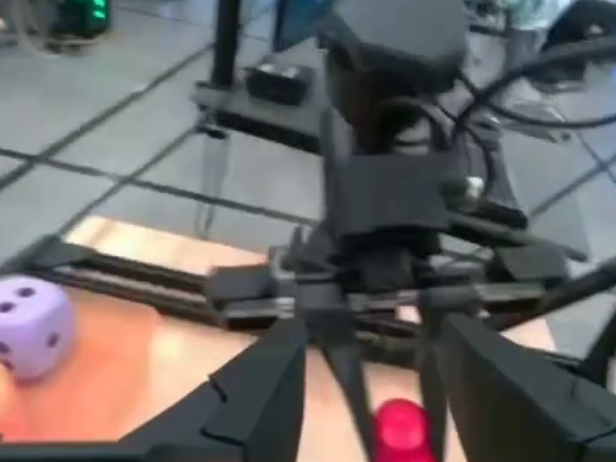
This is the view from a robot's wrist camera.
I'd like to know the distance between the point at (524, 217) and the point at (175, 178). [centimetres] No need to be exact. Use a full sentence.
The point at (524, 217) and the point at (175, 178) are 218 centimetres apart.
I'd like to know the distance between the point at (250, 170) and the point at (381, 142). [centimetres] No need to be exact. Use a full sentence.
The point at (250, 170) and the point at (381, 142) are 271 centimetres apart.
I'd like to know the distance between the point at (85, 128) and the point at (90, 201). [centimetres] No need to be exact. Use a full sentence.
The point at (85, 128) and the point at (90, 201) are 90 centimetres apart.
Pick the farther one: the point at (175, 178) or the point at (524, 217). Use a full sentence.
Seen from the camera, of the point at (175, 178) and the point at (524, 217) the further one is the point at (175, 178).
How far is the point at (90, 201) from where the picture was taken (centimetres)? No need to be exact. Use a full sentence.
The point at (90, 201) has a depth from the camera of 243 centimetres.
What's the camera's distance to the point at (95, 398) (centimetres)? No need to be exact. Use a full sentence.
The camera's distance to the point at (95, 398) comes out to 54 centimetres.
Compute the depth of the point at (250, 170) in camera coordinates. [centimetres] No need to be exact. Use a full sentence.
As far as I can tell, the point at (250, 170) is 295 centimetres from the camera.
